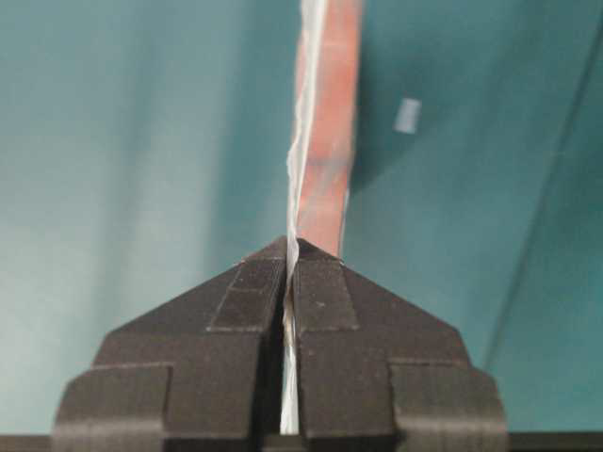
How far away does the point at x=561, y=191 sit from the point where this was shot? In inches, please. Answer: 13.8
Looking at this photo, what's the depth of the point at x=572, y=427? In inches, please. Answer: 16.0
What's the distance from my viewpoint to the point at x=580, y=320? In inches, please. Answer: 14.9
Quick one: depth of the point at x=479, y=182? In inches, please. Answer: 13.8
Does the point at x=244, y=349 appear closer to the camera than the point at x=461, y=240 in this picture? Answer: Yes
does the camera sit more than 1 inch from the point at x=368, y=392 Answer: Yes
